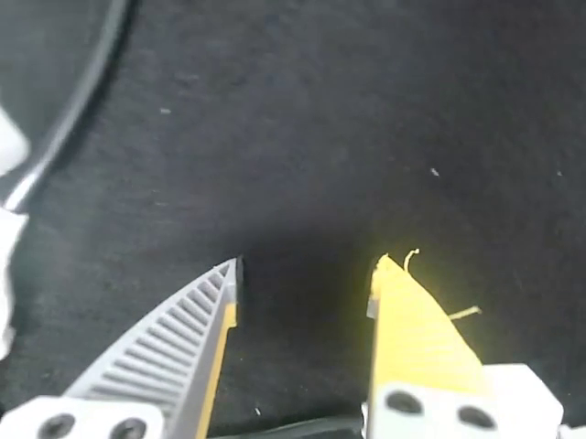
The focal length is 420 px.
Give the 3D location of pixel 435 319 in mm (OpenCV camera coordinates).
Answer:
(36, 25, 97)

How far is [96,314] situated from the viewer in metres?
0.117

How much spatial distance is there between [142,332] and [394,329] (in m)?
0.056

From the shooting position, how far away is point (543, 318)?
0.133 meters

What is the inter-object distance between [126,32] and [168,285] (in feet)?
0.215

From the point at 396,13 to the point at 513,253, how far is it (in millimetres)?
77

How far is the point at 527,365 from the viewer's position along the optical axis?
0.138 metres

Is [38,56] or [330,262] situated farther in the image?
[330,262]

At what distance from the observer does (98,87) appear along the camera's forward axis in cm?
9.9

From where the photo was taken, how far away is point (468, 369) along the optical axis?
8.3 centimetres

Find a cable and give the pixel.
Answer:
[66, 114]

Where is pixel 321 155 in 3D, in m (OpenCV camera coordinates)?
(0.010, -0.015, 0.110)

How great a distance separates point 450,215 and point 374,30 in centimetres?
5.5

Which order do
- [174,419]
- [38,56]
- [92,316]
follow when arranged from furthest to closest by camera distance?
1. [92,316]
2. [38,56]
3. [174,419]

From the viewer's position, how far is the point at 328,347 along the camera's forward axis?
12.8cm

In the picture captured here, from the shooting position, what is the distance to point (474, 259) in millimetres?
125

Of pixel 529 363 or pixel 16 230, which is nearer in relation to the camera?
pixel 16 230

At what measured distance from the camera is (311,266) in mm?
120
